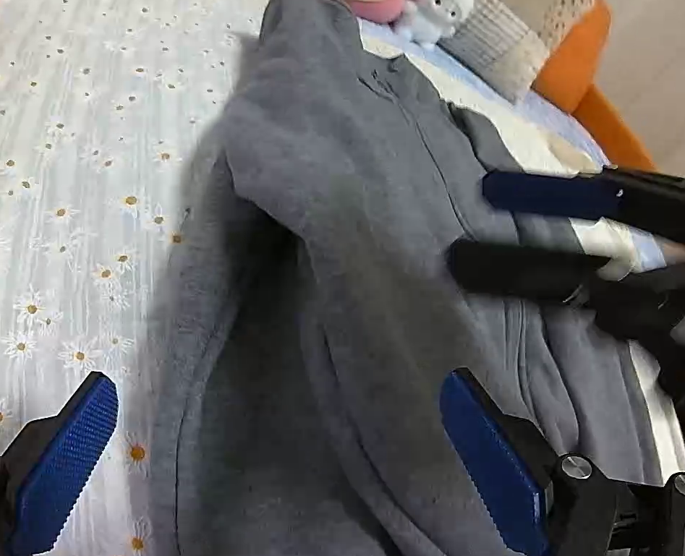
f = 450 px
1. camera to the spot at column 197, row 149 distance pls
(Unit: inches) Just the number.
9.7
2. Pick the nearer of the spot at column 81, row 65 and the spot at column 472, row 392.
spot at column 472, row 392
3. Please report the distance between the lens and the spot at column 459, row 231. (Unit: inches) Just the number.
12.5
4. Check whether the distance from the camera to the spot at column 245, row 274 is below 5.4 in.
no
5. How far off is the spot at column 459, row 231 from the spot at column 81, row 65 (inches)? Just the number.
11.4
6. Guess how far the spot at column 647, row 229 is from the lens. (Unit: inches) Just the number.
6.1
